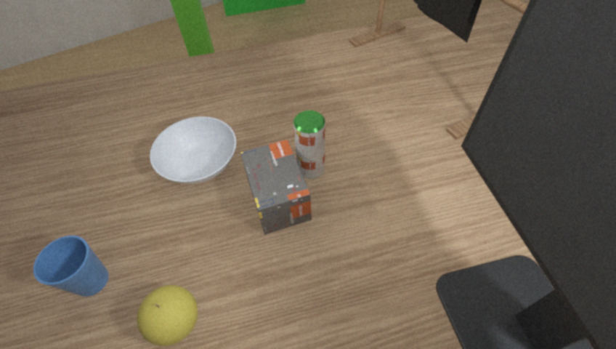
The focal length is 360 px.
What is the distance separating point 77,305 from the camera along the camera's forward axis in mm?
558

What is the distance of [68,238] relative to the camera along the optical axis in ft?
1.749

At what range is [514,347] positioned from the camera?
496 mm

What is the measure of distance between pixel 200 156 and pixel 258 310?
330mm

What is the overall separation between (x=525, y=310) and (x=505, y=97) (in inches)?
11.46

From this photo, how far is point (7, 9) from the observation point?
2.054 metres

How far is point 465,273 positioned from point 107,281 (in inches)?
22.35

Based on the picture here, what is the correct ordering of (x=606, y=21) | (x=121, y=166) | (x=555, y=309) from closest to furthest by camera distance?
(x=606, y=21) → (x=555, y=309) → (x=121, y=166)

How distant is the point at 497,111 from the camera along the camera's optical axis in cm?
45.1

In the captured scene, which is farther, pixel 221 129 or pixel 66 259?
pixel 221 129

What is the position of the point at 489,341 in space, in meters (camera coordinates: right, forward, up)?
(0.253, 0.501, -0.232)

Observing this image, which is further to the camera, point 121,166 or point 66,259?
point 121,166

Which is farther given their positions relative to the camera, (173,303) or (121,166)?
(121,166)

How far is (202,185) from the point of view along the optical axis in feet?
2.251

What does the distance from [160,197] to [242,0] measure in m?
2.188

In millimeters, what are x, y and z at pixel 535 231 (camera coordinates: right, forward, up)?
(270, 429, -68)

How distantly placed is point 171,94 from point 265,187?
0.423 meters

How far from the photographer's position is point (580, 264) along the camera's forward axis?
0.373 m

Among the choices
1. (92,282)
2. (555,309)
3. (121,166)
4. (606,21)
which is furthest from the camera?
(121,166)

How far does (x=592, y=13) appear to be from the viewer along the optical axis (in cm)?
30.6

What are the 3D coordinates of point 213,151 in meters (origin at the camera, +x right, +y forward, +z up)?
(-0.190, 0.729, 0.046)

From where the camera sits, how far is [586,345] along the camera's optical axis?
495 millimetres

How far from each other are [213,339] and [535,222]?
455 mm
